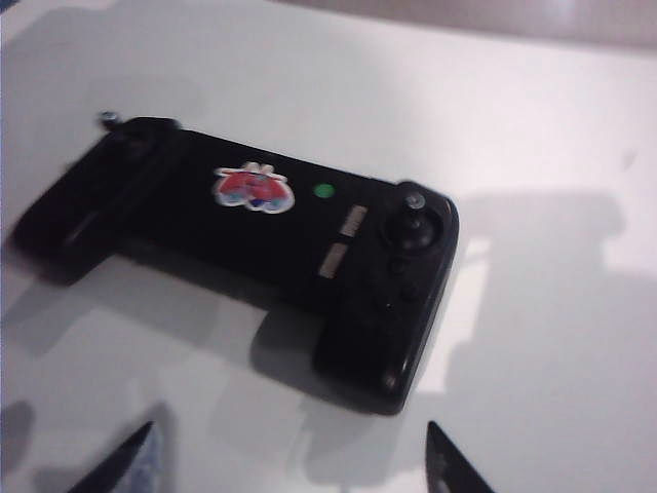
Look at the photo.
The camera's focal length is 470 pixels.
From the camera's point of view, which is nearer: pixel [453, 217] or pixel [486, 58]?
[A] pixel [486, 58]
[B] pixel [453, 217]
=> [B]
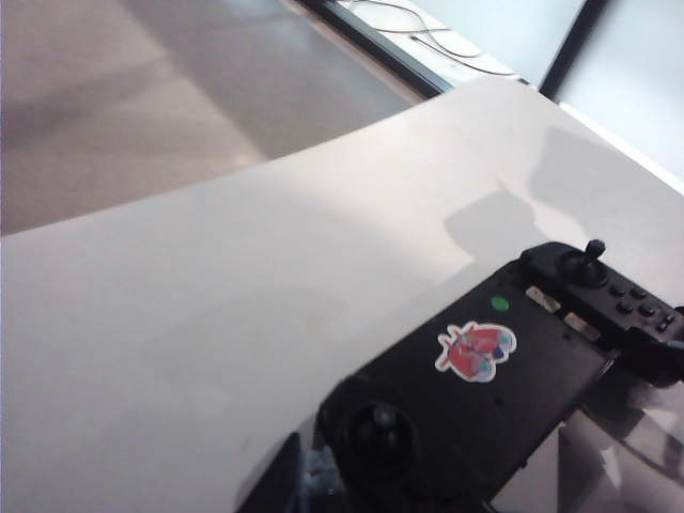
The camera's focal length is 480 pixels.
From the camera's point of view, which is nearer: pixel [407, 83] or pixel [342, 453]?
[A] pixel [407, 83]
[B] pixel [342, 453]
=> [B]
